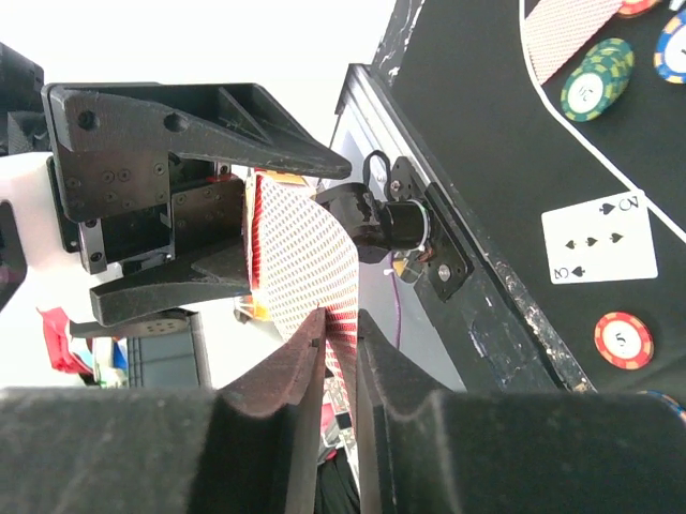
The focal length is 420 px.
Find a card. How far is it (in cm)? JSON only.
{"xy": [598, 240], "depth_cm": 32.8}
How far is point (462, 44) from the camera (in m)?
0.45
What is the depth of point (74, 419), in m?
0.03
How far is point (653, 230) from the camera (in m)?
0.29
